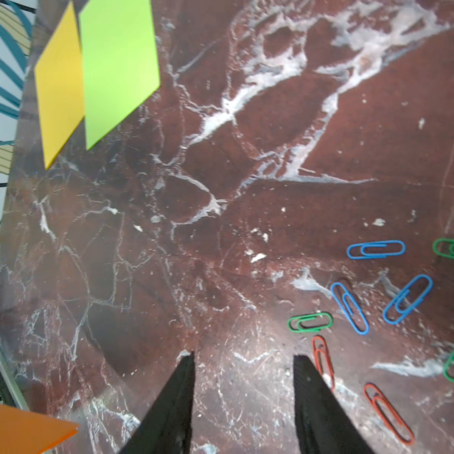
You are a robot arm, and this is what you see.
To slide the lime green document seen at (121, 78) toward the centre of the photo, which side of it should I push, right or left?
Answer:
left
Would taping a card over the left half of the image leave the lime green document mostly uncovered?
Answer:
no
